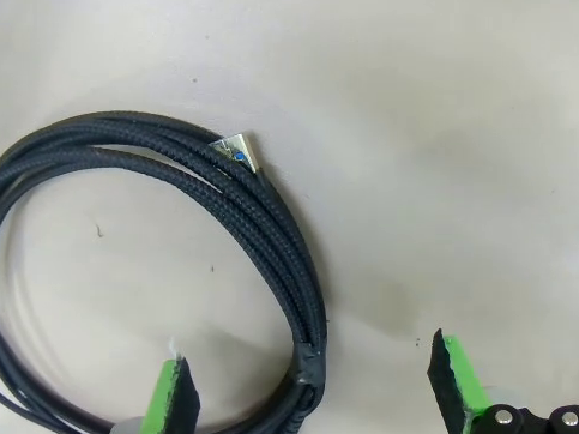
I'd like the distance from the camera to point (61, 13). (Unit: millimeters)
Approximately 119 millimeters.

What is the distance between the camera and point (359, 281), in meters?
Approximately 0.150 meters.

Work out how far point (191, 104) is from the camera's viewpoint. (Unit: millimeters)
Approximately 130 millimeters.

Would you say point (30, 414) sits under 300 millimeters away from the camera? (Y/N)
Y.

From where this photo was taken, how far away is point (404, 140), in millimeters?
Approximately 130 millimeters.

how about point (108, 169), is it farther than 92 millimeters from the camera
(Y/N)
Y.

